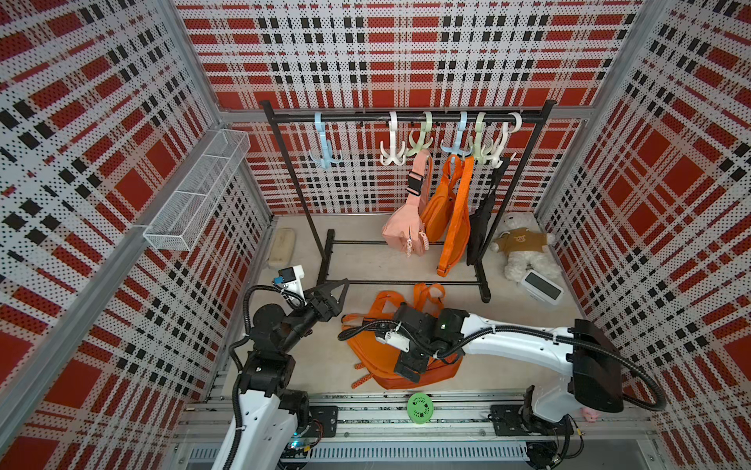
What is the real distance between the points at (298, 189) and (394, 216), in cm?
28.3
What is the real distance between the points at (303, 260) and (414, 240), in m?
0.467
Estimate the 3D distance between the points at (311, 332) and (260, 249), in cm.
67.1
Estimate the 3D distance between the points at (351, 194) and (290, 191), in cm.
24.7
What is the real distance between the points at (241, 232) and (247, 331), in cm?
67.0
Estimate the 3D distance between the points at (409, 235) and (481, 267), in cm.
35.9
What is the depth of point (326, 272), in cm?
104.8
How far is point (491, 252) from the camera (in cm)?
108.4
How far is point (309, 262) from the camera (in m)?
1.069
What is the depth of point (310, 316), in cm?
63.0
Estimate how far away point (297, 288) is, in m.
0.636
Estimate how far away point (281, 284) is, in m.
0.640
